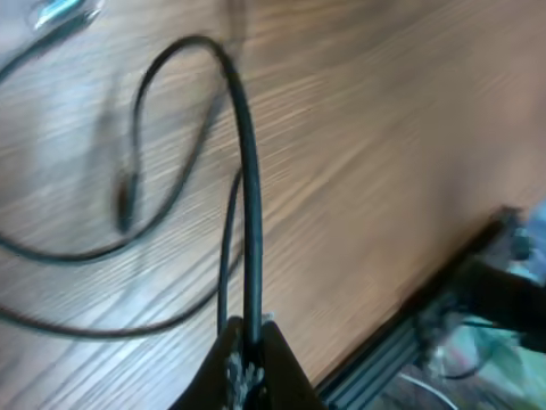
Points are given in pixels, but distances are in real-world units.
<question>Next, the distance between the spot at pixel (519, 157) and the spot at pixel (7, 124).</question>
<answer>58.9 cm</answer>
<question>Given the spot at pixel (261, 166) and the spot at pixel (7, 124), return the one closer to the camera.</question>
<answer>the spot at pixel (7, 124)</answer>
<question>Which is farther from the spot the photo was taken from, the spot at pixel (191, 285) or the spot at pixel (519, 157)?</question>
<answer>the spot at pixel (519, 157)</answer>
